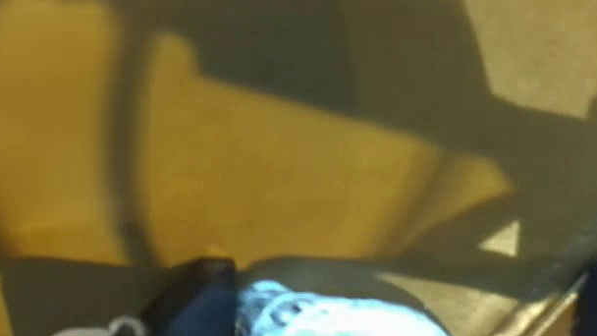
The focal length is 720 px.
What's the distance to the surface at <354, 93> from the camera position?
125 mm.
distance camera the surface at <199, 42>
119 mm.
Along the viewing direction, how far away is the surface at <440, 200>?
134 mm.
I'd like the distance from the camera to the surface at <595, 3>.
123 mm.
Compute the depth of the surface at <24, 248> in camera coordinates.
130 mm.
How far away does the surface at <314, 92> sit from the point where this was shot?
124 mm.
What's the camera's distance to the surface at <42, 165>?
124 mm.
